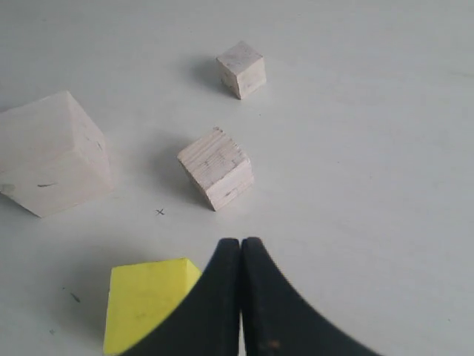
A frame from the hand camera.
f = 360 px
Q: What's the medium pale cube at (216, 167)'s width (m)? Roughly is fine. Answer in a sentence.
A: The true width of the medium pale cube at (216, 167) is 0.05 m.
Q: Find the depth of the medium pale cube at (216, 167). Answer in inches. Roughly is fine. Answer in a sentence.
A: Relative to the camera, the medium pale cube at (216, 167) sits at a depth of 13 in.
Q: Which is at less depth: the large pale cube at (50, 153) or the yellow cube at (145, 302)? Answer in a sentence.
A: The large pale cube at (50, 153) and the yellow cube at (145, 302) differ in depth, and the closer of them is the yellow cube.
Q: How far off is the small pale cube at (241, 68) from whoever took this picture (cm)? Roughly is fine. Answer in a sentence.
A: Looking through the camera, the small pale cube at (241, 68) is about 39 cm away.
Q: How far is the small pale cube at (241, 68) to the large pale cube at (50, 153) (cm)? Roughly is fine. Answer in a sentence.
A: The distance of the small pale cube at (241, 68) from the large pale cube at (50, 153) is about 21 cm.
